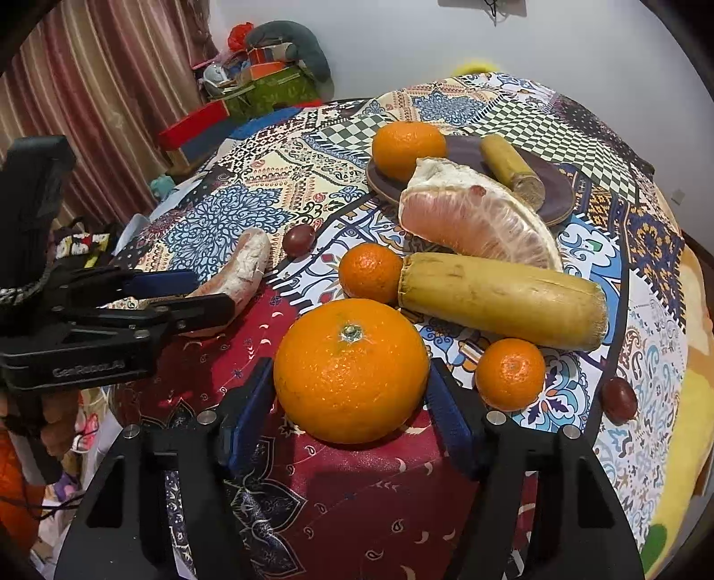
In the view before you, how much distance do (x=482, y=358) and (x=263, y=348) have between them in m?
0.11

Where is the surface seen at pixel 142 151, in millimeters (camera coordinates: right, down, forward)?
(-1246, -868, 1144)

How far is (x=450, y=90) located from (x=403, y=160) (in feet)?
1.14

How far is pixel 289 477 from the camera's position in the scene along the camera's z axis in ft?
0.32

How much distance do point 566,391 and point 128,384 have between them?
0.25 m

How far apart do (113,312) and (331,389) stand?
103 millimetres

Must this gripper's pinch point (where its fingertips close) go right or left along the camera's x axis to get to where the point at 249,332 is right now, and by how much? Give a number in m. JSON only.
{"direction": "left", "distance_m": 0.060}

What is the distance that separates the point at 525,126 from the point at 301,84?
4.829 ft

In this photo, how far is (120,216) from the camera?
117.2 centimetres

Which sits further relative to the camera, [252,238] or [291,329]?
[252,238]

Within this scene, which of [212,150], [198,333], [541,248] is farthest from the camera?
[212,150]

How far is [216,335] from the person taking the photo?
0.508ft

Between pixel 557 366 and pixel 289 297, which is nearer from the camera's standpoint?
pixel 557 366

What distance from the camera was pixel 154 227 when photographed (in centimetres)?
29.2

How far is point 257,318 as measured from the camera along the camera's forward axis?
161 mm

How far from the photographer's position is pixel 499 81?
35.7 centimetres

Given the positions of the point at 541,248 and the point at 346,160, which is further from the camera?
the point at 346,160

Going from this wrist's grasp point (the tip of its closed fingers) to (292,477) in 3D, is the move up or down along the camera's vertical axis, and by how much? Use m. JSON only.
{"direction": "down", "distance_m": 0.041}

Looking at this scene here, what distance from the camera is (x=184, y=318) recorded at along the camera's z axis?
0.12 metres

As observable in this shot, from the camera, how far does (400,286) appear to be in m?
0.13

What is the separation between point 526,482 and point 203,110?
4.076 ft

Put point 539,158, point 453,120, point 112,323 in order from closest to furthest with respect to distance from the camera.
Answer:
point 112,323 → point 539,158 → point 453,120

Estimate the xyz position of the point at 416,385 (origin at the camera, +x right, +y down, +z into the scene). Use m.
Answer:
(0.025, 0.033, 0.096)

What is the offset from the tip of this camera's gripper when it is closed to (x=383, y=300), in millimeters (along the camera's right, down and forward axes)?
(17, -34, 15)

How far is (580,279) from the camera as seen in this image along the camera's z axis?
8.9cm

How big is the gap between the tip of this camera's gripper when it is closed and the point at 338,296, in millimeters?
49

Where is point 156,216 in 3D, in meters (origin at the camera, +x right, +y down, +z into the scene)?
(-0.598, -0.248, 0.684)
